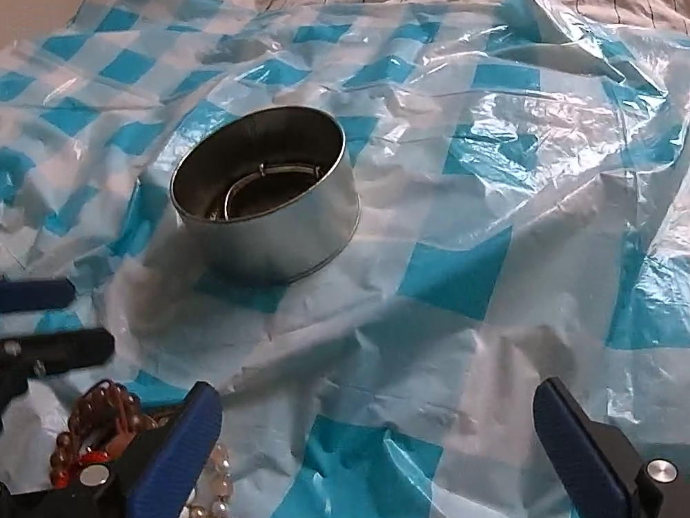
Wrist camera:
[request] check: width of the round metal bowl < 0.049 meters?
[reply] no
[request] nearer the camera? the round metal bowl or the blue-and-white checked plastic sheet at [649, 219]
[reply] the blue-and-white checked plastic sheet
